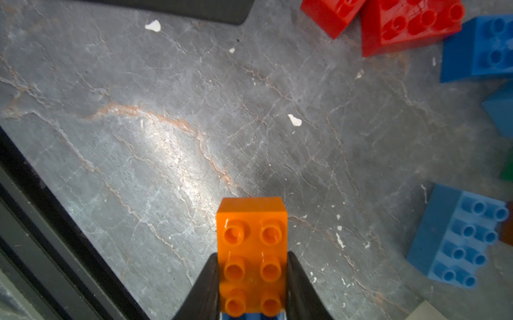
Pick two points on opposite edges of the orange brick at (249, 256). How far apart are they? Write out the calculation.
Actual size: about 3.1 cm
Edges: (218, 257), (286, 256)
Size in pixels = sqrt((286 - 218)^2 + (257 - 256)^2) = 68 px
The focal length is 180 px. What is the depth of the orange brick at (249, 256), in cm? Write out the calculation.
Distance from the camera = focal length * actual size / size in pixels = 180 * 3.1 / 68 = 8.2 cm
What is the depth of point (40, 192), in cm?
14.2
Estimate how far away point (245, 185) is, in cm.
14.0
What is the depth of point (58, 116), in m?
0.133
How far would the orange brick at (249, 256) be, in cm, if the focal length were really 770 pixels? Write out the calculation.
Distance from the camera = focal length * actual size / size in pixels = 770 * 3.1 / 68 = 35.1 cm
